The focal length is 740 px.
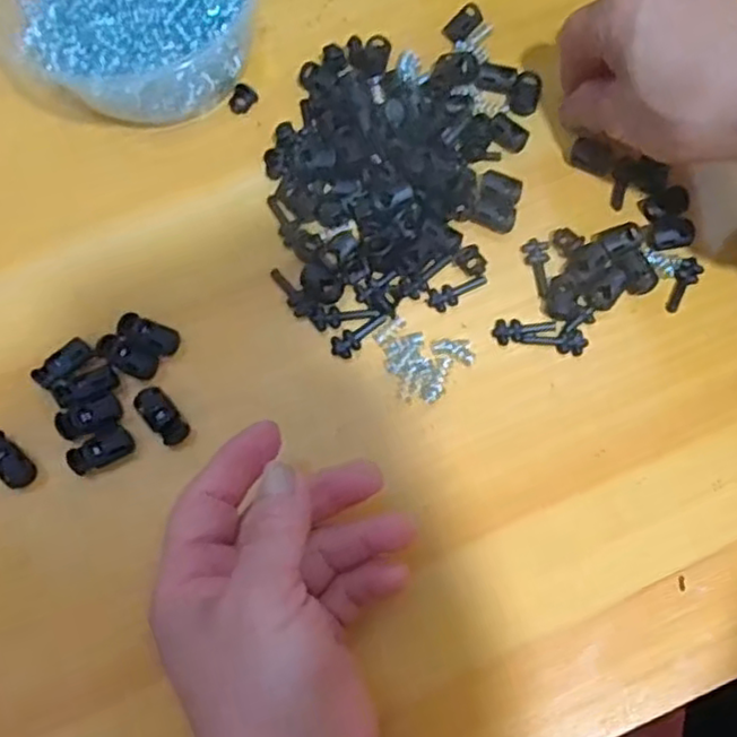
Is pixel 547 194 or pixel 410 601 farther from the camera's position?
pixel 547 194

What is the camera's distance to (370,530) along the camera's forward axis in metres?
0.287

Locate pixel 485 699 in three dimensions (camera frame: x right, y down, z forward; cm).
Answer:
(4.7, 13.4, 29.1)

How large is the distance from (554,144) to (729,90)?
0.352 feet

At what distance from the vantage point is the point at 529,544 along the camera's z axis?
12.19 inches

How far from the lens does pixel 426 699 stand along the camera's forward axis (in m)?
0.289

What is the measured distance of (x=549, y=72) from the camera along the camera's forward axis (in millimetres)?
383

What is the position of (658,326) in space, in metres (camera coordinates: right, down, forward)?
(0.135, -0.020, 0.339)

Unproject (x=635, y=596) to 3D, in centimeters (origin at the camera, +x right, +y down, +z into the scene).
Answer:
(11.2, 9.5, 29.9)

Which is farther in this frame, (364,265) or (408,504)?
(364,265)

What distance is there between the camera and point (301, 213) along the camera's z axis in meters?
0.369

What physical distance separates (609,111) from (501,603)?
0.218 metres

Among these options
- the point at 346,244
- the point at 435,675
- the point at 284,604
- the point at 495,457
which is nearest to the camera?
the point at 284,604

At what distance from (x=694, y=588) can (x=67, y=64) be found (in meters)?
0.373

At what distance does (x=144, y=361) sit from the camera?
346 mm

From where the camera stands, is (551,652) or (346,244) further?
(346,244)

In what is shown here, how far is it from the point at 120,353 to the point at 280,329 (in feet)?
0.238

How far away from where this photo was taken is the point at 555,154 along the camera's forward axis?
37.3 cm

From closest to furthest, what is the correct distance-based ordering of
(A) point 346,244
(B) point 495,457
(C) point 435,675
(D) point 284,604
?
(D) point 284,604
(C) point 435,675
(B) point 495,457
(A) point 346,244

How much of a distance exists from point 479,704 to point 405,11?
0.349 m

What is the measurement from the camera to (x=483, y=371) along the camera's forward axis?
337 mm

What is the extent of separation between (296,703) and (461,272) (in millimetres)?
210

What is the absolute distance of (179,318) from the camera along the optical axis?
0.359 m
